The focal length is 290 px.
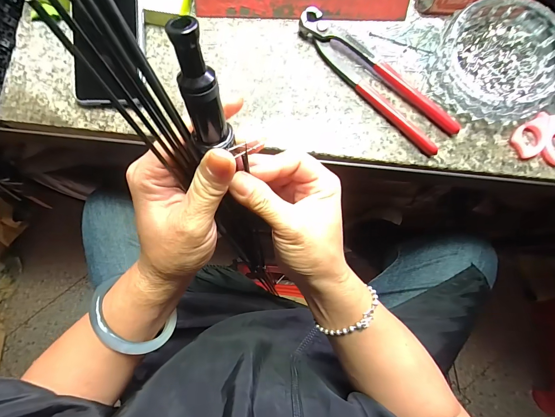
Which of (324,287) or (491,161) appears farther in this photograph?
(491,161)

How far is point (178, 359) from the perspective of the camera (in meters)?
0.237

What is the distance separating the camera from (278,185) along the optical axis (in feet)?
0.760

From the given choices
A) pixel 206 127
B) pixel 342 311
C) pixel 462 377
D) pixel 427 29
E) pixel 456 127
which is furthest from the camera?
pixel 462 377

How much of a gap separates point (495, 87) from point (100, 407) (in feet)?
1.537

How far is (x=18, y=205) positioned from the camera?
0.916 meters

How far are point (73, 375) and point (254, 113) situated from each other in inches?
11.10

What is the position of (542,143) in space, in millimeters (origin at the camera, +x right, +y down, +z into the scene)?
(269, -64, 303)

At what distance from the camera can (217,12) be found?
329 millimetres

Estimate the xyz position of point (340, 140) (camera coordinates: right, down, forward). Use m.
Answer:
(0.066, -0.070, 0.308)

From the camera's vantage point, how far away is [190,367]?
0.760 feet

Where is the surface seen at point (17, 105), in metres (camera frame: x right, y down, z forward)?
(-0.283, -0.111, 0.309)

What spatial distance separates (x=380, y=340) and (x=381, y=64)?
28.1cm

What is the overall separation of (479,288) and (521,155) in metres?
0.213

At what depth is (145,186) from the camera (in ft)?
0.559

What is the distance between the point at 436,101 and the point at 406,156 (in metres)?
0.069

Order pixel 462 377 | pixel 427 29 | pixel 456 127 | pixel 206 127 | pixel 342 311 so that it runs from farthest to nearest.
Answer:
pixel 462 377
pixel 427 29
pixel 456 127
pixel 342 311
pixel 206 127

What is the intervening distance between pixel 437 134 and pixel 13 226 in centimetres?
122.4

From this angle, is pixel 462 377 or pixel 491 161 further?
pixel 462 377

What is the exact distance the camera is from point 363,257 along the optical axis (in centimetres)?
90.3

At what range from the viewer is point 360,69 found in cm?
32.2

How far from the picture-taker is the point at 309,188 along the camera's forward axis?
21.8 cm
